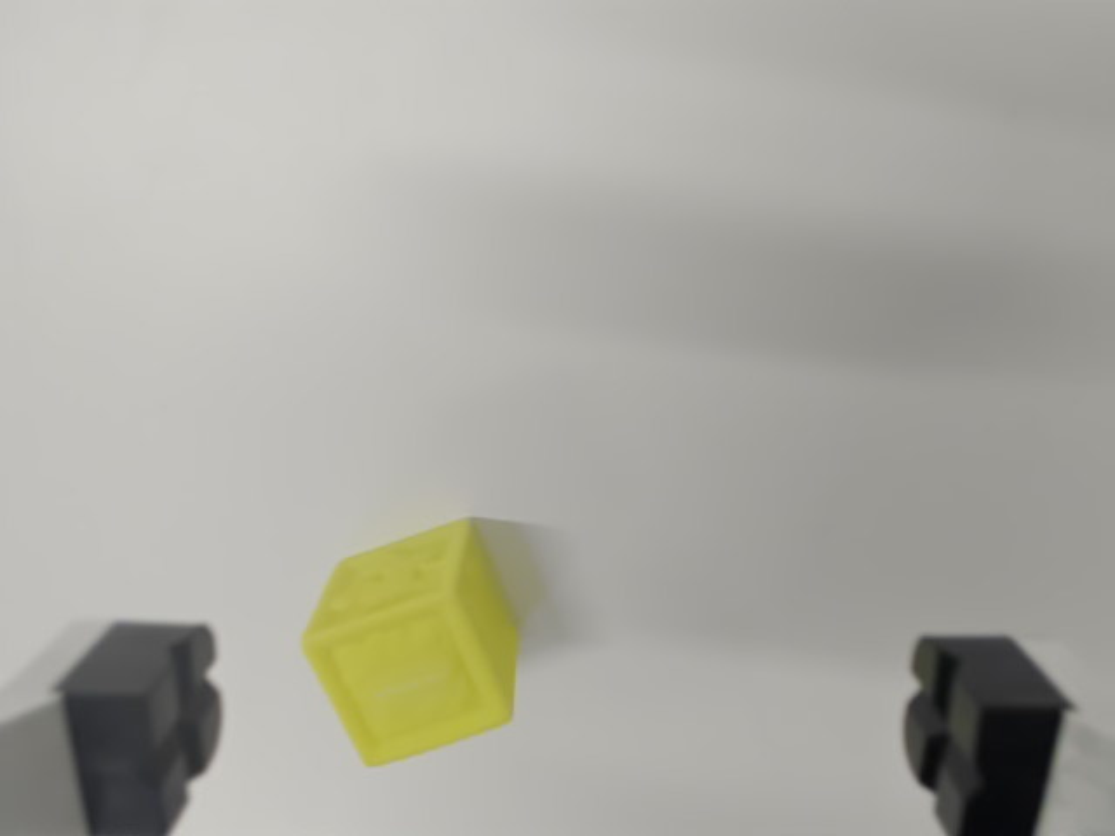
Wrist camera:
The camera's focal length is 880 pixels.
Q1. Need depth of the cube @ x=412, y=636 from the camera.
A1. approx. 29.0 centimetres

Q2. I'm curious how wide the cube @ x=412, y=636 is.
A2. approx. 7.3 centimetres

